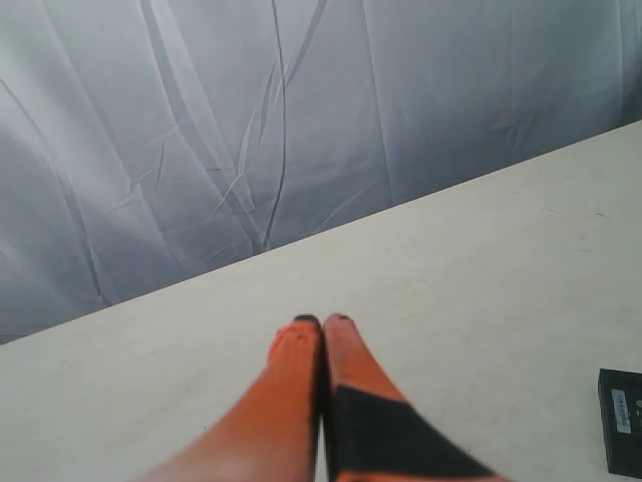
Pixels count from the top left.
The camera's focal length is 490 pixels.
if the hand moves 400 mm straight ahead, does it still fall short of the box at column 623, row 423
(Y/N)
N
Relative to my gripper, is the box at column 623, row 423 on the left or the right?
right
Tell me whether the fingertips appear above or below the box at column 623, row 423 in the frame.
above
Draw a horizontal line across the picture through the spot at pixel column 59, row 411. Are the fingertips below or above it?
above
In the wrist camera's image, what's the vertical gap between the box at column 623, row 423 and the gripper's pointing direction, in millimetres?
down 212
